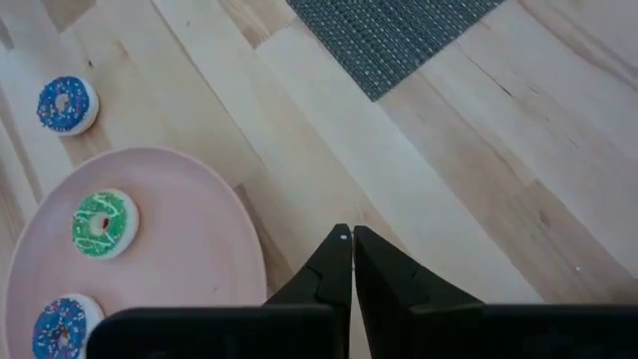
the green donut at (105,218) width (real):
0.045 metres
